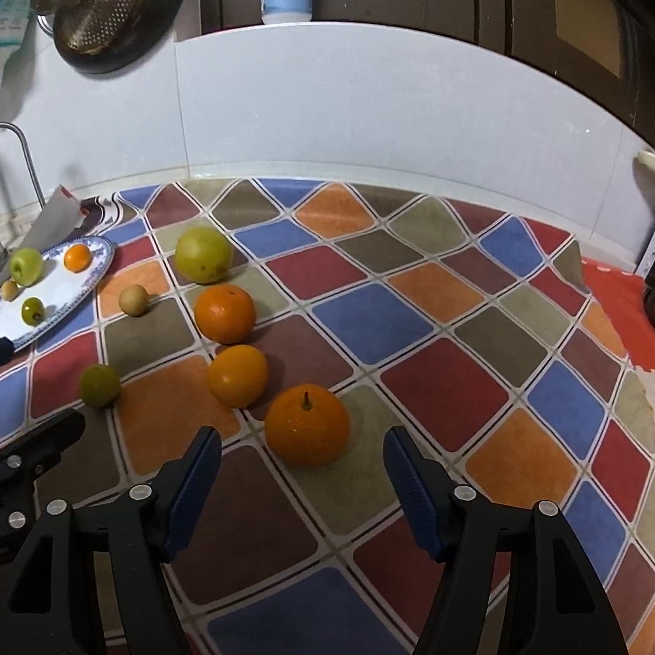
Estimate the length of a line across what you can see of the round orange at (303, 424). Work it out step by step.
True size ≈ 4.0 cm
Edge pixels: (264, 424), (349, 424)
Apparent size = 349 - 264 = 85 px
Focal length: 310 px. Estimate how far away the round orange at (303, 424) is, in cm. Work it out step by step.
Depth = focal length * true size / apparent size = 310 * 4.0 / 85 = 14.6 cm
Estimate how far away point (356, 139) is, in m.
0.299
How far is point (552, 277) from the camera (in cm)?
27.7
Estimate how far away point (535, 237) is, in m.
0.287
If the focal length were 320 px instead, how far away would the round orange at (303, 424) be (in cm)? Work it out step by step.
Depth = focal length * true size / apparent size = 320 * 4.0 / 85 = 15.1 cm
